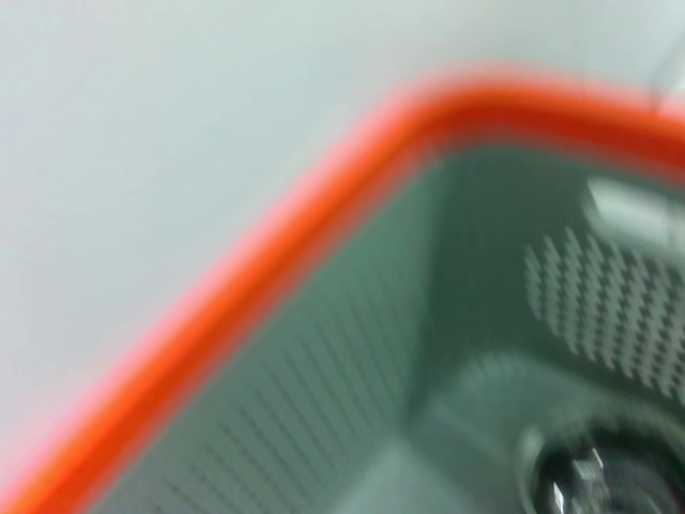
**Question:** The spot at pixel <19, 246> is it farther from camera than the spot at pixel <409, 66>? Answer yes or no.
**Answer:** no

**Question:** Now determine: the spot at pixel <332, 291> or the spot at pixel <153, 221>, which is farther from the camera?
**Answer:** the spot at pixel <332, 291>

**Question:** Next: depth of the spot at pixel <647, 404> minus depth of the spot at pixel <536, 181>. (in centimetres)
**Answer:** 7.4 centimeters

